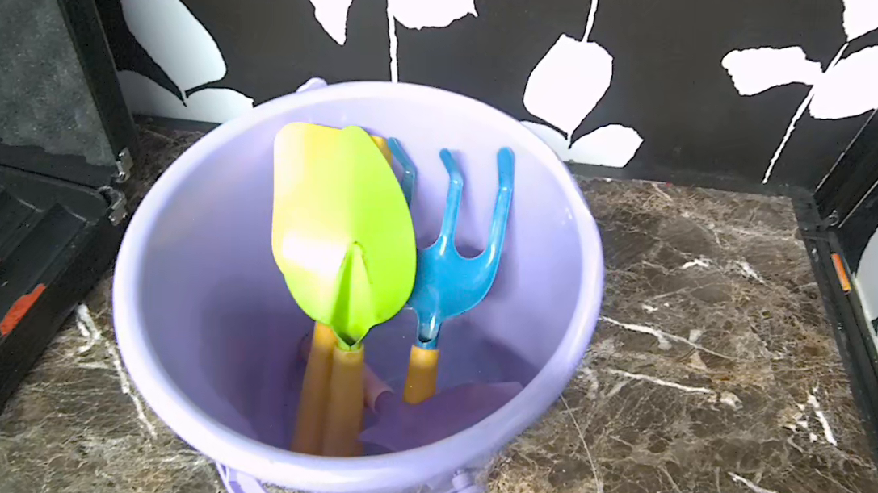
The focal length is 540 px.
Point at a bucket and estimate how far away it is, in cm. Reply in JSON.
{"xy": [211, 319], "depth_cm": 27.4}
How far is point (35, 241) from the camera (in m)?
0.413
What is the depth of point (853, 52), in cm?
47.3
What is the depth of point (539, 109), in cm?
53.2
